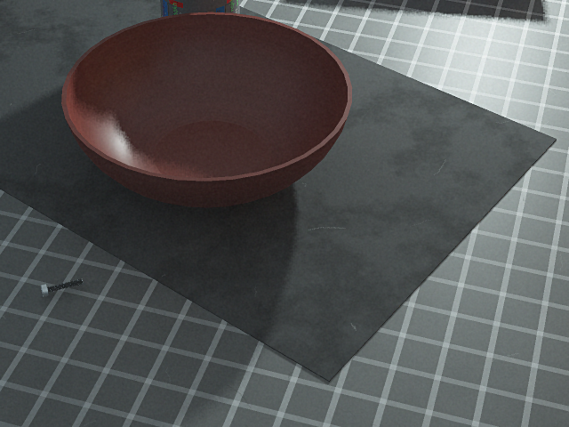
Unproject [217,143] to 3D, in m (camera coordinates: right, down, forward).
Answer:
(-0.047, -0.049, 0.776)

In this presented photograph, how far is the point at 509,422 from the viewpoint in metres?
0.603

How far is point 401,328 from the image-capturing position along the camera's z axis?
65.4 cm

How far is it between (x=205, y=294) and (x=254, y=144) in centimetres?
14.7

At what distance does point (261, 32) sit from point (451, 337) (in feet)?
0.914

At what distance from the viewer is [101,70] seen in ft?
2.532

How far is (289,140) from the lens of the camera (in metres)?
0.773

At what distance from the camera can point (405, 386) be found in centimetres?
62.1

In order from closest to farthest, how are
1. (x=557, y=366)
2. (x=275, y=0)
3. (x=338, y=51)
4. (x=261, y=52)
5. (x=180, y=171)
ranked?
(x=557, y=366), (x=180, y=171), (x=261, y=52), (x=338, y=51), (x=275, y=0)

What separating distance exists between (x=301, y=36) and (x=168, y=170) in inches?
5.36

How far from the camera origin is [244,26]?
31.54 inches

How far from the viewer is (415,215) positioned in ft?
2.390

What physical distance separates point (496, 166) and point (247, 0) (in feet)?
0.933

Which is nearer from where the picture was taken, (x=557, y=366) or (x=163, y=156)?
(x=557, y=366)

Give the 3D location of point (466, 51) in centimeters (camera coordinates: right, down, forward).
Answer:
(14.6, -13.0, 88.0)

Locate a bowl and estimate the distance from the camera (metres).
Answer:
(207,107), 0.804 metres

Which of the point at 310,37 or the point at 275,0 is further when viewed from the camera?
the point at 275,0

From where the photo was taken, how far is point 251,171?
75.4 cm
